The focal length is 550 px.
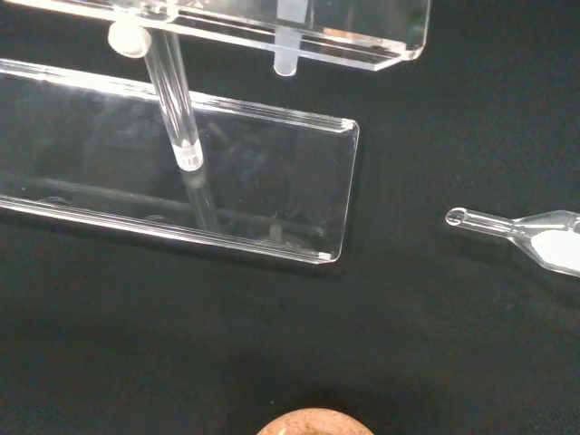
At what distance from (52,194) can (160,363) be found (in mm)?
120

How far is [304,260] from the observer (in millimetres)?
322

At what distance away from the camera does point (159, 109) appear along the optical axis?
35.2cm

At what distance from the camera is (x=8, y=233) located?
31.9 centimetres

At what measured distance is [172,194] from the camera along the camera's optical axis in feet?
1.09

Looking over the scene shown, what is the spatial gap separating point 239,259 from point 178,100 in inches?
3.88

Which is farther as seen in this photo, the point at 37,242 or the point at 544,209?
the point at 544,209

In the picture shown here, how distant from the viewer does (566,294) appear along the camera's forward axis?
324mm

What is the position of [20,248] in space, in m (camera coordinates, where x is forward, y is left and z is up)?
(0.316, 0.154, -0.017)

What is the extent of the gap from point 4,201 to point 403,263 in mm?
235

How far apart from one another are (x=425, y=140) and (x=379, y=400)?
0.537 ft

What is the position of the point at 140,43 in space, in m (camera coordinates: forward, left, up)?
(0.197, 0.053, 0.062)

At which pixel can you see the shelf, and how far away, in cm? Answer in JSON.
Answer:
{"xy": [362, 56], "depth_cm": 16.7}

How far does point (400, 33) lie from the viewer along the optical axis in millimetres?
166

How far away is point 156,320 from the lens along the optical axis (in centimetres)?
30.6

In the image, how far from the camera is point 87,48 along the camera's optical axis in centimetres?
36.8

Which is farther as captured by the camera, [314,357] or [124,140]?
[124,140]

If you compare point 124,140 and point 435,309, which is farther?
point 124,140
